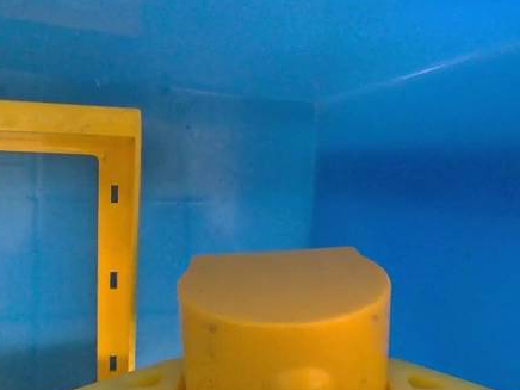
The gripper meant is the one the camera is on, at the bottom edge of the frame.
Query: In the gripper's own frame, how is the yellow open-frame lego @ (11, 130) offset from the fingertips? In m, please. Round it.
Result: left by 0.06 metres, then up by 0.04 metres, then forward by 0.03 metres
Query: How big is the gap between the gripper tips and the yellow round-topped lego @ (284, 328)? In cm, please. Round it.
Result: about 4 centimetres
